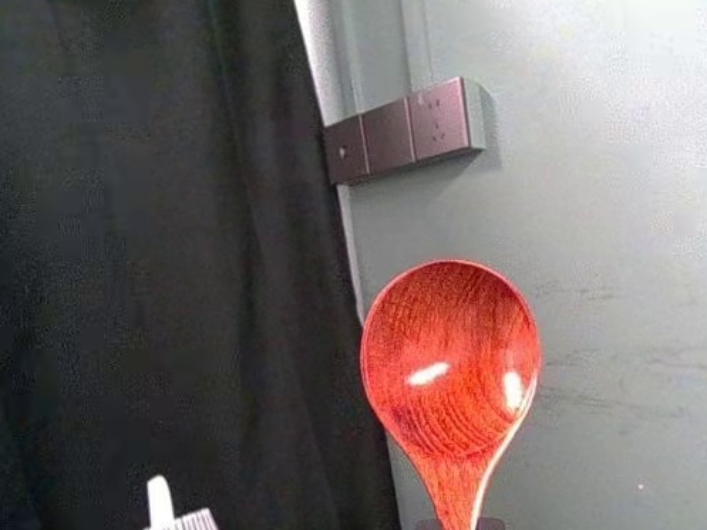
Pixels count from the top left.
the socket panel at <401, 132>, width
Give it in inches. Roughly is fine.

That'd be about 3in.

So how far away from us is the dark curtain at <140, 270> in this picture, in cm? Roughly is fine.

Somewhere near 76cm.

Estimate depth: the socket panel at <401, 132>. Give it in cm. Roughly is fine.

Somewhere near 75cm.

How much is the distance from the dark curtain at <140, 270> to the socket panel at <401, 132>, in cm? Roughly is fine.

Somewhere around 40cm.

